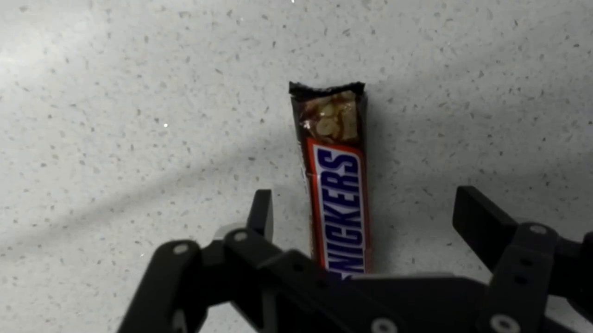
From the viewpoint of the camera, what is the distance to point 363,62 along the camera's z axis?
0.159 metres

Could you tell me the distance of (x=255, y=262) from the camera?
0.098 meters

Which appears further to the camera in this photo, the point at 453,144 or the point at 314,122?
the point at 453,144

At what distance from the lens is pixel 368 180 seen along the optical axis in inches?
6.92

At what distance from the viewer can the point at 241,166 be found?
173 millimetres

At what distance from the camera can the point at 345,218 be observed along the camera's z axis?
0.159m

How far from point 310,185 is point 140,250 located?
104mm

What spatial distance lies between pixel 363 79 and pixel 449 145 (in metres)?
0.056

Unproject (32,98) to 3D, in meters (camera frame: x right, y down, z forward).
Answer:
(-0.128, -0.031, 0.162)

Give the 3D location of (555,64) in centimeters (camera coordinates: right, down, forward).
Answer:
(12.1, -4.7, 16.0)

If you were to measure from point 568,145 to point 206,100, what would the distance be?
0.183 m

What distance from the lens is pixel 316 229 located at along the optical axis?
162mm

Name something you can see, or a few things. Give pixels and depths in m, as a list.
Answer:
- countertop (116, 138): 0.168 m

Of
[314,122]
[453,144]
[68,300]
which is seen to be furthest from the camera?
[68,300]

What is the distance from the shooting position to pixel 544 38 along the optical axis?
157 millimetres

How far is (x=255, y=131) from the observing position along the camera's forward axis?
0.550ft

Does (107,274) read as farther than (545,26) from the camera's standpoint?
Yes

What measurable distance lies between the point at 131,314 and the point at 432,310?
0.235 feet
